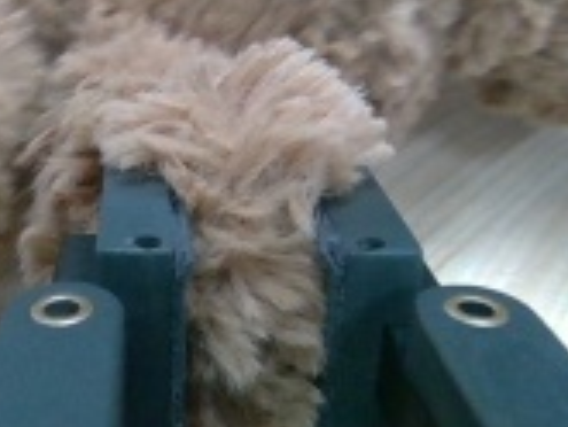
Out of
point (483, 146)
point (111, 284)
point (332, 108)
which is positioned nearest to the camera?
point (111, 284)

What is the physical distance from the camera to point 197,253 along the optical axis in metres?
0.091

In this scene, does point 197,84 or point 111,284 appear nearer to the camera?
point 111,284

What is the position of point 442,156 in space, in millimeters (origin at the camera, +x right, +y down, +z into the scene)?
(54, -20, 273)

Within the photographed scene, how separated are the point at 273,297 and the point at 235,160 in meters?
0.019

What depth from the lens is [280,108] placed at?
10.4cm

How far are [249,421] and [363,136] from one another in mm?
41

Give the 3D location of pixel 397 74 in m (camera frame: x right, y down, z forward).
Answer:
(0.025, -0.031, 0.171)

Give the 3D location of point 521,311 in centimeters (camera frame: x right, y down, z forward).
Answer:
(2.4, 1.0, 8.0)

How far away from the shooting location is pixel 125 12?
142 mm

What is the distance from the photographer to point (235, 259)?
91mm

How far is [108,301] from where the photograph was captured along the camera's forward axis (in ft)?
0.247

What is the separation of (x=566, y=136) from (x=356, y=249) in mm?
240

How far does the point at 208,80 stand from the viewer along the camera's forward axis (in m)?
0.112

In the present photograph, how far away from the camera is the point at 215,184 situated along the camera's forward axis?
9.6 centimetres

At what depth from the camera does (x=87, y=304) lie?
7.5cm

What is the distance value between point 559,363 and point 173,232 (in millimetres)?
41

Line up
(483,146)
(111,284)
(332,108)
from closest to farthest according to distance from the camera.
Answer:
(111,284)
(332,108)
(483,146)

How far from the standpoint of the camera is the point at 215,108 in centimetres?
10.4

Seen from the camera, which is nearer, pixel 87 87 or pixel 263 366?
pixel 263 366

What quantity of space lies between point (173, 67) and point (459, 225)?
155mm

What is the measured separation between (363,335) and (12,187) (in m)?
0.060
